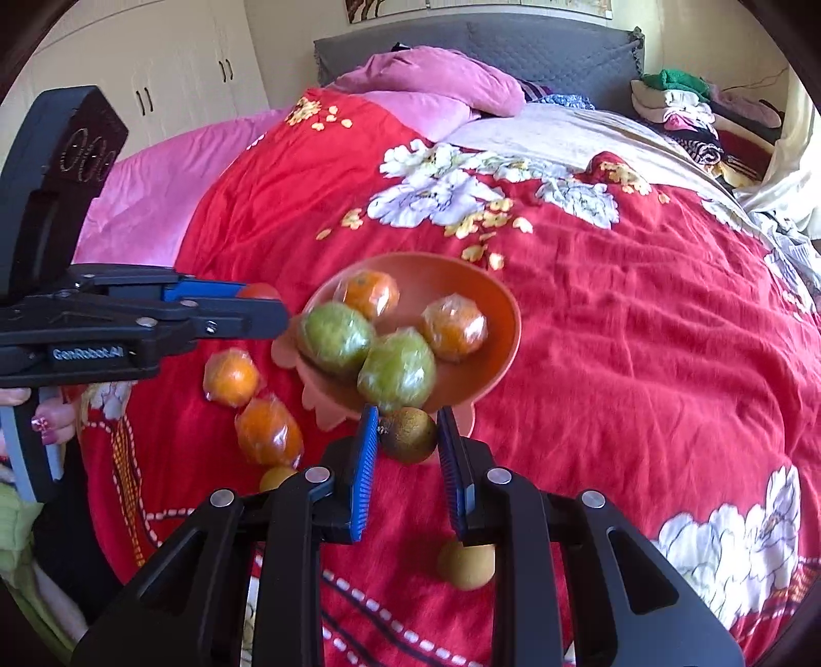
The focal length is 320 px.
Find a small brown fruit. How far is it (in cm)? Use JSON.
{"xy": [408, 435], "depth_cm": 11.0}
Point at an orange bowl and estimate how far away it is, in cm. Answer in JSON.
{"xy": [493, 329], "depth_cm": 18.7}
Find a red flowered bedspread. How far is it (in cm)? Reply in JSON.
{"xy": [642, 308], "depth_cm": 17.7}
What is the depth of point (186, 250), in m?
0.326
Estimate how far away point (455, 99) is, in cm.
69.9
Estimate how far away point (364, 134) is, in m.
0.412
